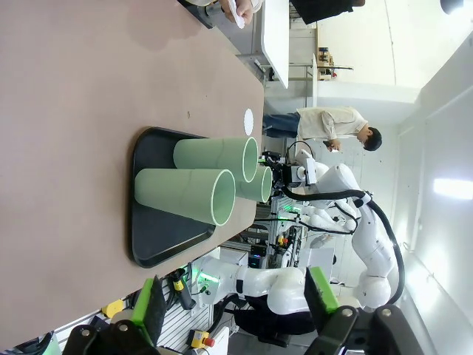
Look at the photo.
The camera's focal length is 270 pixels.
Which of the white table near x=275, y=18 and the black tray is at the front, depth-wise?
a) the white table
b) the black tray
b)

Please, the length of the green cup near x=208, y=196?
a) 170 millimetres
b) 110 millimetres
a)

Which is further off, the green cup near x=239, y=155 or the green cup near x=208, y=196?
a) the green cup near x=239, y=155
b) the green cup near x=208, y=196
a)

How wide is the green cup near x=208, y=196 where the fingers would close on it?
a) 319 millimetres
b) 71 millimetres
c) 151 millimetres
b)

